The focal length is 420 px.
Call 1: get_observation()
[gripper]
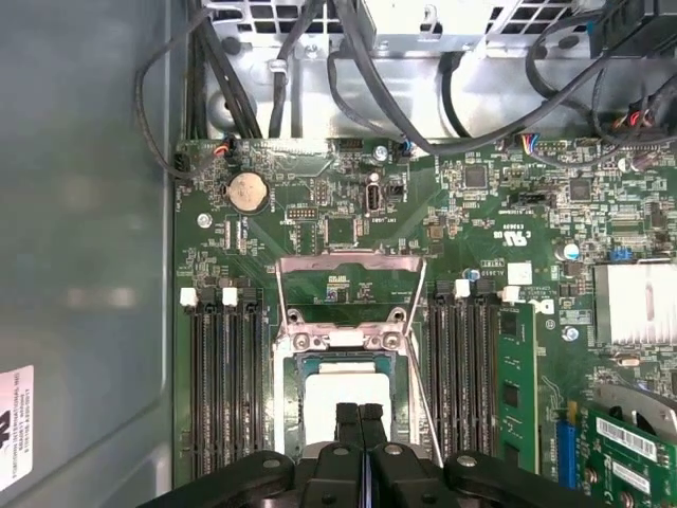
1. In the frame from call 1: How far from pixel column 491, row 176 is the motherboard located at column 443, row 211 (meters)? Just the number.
0.033
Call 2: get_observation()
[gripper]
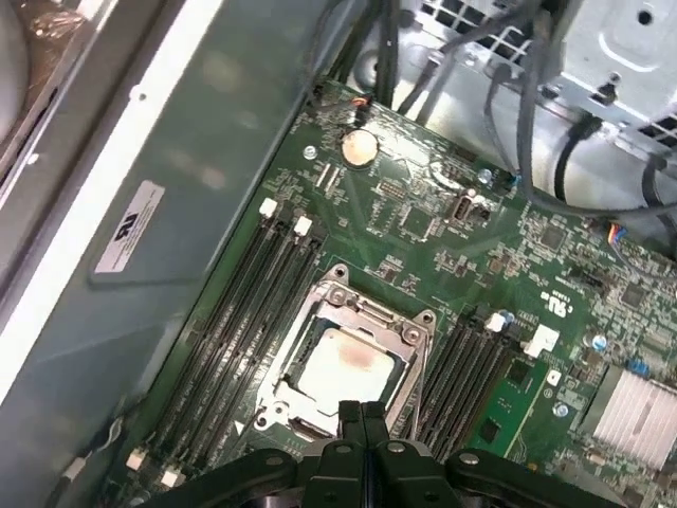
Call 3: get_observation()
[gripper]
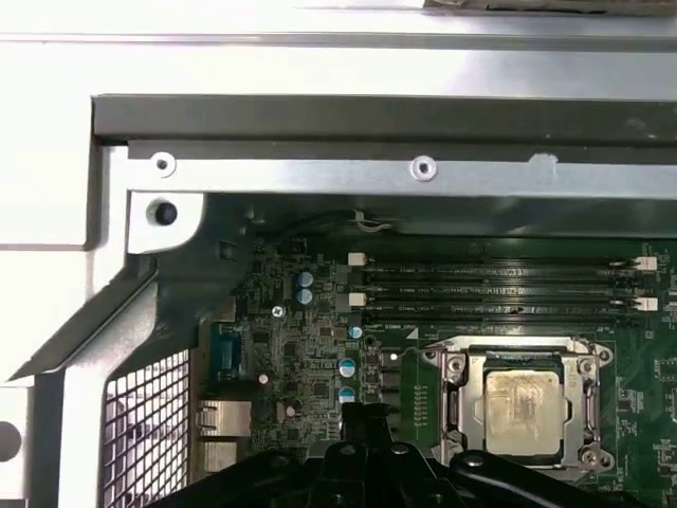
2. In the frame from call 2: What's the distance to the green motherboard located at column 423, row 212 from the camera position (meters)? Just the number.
0.239
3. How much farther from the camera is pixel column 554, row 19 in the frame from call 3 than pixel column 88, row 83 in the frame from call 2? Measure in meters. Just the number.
0.173
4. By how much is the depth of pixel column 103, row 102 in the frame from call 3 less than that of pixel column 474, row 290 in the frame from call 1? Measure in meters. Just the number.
0.130
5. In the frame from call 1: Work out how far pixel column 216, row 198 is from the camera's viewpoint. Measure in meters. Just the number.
0.224
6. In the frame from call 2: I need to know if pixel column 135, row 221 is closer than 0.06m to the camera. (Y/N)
N
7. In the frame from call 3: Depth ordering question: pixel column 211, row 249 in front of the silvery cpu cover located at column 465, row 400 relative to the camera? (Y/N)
Y
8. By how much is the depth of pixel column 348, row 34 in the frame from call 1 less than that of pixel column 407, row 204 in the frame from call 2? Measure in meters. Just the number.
0.079
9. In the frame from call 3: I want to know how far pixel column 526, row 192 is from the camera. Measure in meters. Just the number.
0.080
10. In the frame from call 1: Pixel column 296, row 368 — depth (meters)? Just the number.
0.218
